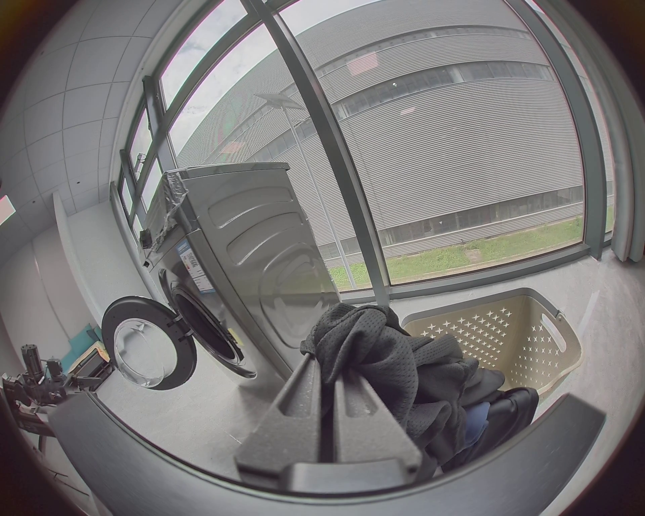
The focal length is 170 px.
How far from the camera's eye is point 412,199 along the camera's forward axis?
806 mm

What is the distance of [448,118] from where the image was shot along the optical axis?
0.567 m

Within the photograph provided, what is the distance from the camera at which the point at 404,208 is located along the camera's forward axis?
842 millimetres

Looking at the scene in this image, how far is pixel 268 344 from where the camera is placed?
35.9cm

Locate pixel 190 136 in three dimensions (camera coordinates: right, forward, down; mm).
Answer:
(-1137, 1088, -1045)

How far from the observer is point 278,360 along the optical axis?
1.226ft

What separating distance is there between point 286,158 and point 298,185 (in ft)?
0.575

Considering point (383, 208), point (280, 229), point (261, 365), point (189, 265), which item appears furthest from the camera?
point (383, 208)

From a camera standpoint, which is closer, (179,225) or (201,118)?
(179,225)

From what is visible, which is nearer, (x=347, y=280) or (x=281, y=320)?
(x=281, y=320)

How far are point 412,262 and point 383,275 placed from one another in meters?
0.200

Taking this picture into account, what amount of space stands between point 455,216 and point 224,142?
1.530 meters

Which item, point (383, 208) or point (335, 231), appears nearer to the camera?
point (383, 208)

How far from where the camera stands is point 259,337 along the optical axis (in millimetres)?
345

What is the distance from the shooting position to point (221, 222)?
12.57 inches

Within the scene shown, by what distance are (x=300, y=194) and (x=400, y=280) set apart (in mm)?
801

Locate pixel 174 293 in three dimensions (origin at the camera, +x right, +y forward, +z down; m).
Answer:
(-0.481, 0.455, 0.115)

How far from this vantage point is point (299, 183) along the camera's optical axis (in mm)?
961

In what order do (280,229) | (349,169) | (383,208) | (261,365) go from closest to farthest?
(261,365), (280,229), (349,169), (383,208)

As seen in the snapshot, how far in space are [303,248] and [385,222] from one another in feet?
1.846

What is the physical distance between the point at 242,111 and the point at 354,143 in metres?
0.765

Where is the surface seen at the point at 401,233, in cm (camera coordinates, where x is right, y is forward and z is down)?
(42.9, 90.5, -13.2)

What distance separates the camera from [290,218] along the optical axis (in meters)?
0.523
